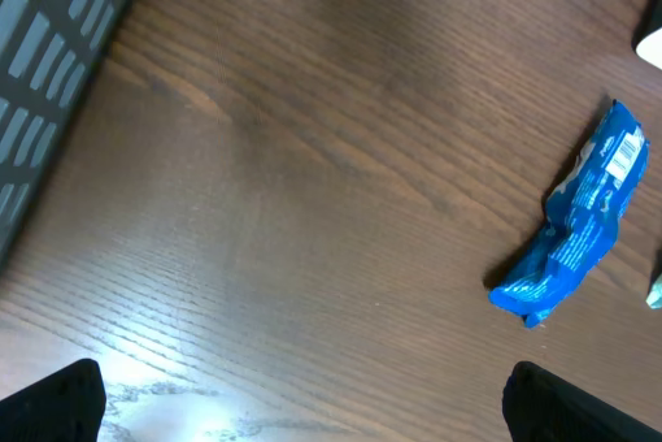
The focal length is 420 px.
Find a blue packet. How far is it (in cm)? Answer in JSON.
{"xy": [588, 202], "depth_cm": 29.9}
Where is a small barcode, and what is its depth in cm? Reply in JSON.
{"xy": [623, 161], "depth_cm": 30.5}
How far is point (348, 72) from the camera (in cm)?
30.1
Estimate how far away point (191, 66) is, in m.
0.282
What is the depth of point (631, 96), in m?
0.346
